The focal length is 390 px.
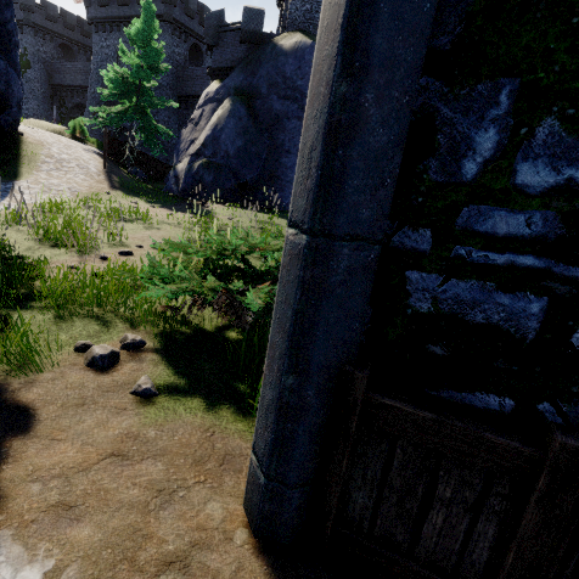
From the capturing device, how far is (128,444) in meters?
2.76

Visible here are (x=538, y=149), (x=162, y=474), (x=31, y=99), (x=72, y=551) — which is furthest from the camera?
(x=31, y=99)

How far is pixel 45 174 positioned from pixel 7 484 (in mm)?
18173

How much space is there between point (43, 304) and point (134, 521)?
11.9 feet

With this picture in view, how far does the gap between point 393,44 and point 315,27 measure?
1108 inches

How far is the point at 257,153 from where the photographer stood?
2116 centimetres

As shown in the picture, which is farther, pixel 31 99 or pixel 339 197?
pixel 31 99

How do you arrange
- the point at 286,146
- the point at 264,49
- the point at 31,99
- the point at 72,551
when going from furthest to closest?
the point at 31,99, the point at 264,49, the point at 286,146, the point at 72,551

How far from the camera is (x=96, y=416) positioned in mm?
2972

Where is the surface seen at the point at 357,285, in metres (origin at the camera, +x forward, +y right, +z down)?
(1.85, 0.31, -0.02)

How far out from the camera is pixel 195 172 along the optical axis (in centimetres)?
2108

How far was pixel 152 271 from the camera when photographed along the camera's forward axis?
460cm

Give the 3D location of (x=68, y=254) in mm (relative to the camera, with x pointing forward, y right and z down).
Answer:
(7126, -4268, -672)

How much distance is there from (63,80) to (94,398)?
55.6 m

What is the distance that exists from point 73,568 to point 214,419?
1452 mm

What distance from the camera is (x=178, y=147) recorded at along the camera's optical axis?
24.1 m

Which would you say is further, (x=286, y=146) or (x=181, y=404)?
(x=286, y=146)

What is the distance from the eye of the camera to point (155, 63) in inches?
923

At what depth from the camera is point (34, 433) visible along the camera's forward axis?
8.77 feet

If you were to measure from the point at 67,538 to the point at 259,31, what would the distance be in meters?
27.7

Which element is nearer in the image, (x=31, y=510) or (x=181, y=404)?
(x=31, y=510)

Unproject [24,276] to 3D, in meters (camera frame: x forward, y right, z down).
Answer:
(5.22, -3.78, -0.18)

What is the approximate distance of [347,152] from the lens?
5.40ft
